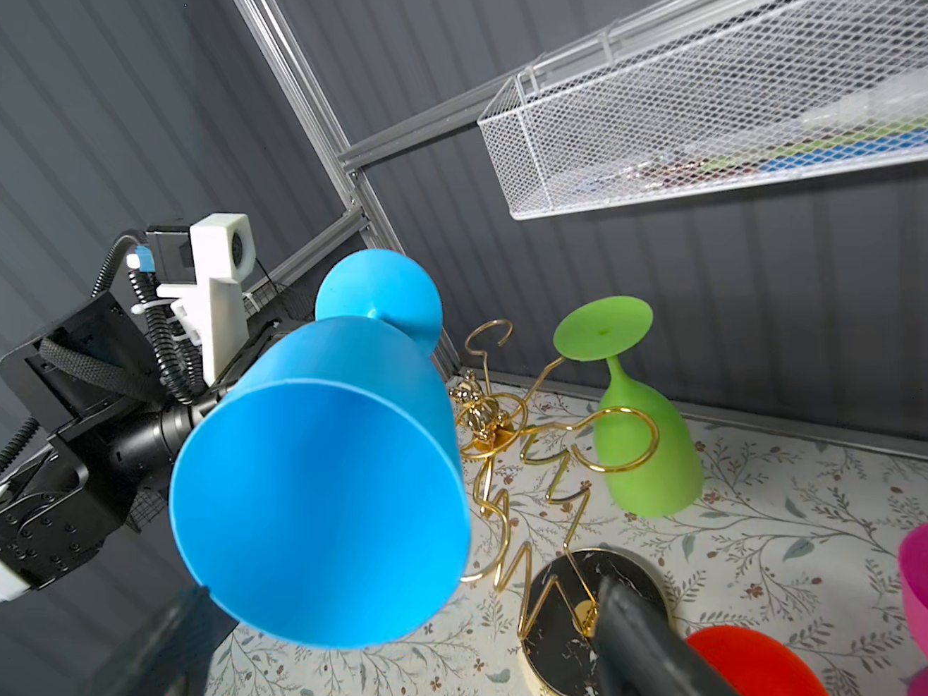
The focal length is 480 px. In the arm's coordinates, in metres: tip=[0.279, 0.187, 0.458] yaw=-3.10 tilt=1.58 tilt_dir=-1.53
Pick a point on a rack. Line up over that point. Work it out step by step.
Rack: at (907, 46)
Spot straight below the gripper: below the picture
Error right in the picture ~ 0.323 m
Error up in the picture ~ 0.265 m
Picture right, in the arm's axes = (cos(yaw), sin(yaw)) = (cos(-3.10), sin(-3.10)) = (-0.999, -0.042)
Picture up, in the arm's axes = (-sin(yaw), cos(yaw)) = (0.042, -0.999)
Move = error right * picture right + error up * picture up = 0.323 * (-0.999, -0.042) + 0.265 * (0.042, -0.999) = (-0.312, -0.278) m
Target = tip + move = (0.279, 0.187) + (-0.312, -0.278) = (-0.033, -0.091) m
Distance to move = sqrt((-0.312)**2 + (-0.278)**2) = 0.418 m
Lined up to begin with (within 0.02 m)? 0.418 >= 0.02, so no
